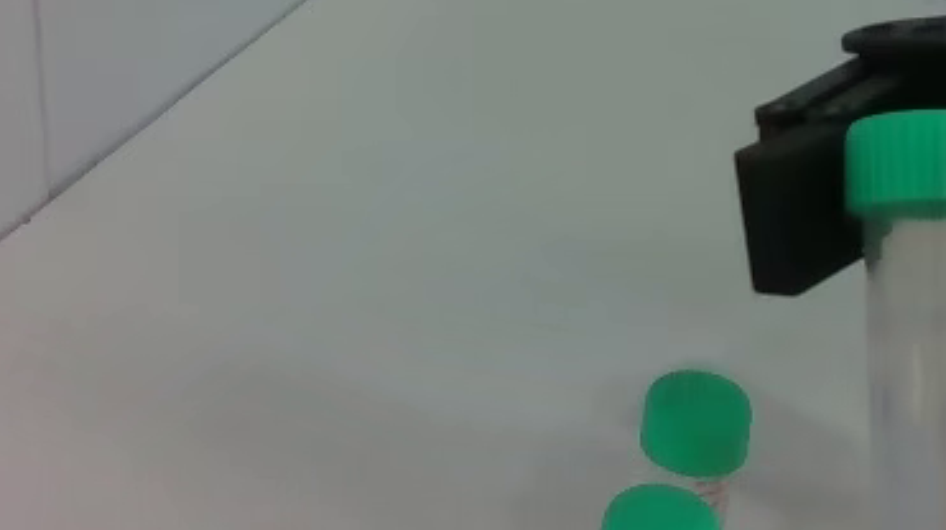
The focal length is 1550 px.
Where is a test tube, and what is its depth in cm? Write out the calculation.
Pixel: (697, 411)
Edge pixels: (643, 418), (746, 456)
Span in pixels = √((746 - 643)² + (456 - 418)²) = 110 px
True span ≈ 2.1 cm
Distance = focal length × true span / span in pixels = 1550 × 2.1 / 110 = 29.6 cm
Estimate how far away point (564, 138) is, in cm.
63.5
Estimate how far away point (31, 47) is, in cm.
52.3
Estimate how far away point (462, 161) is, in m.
0.609
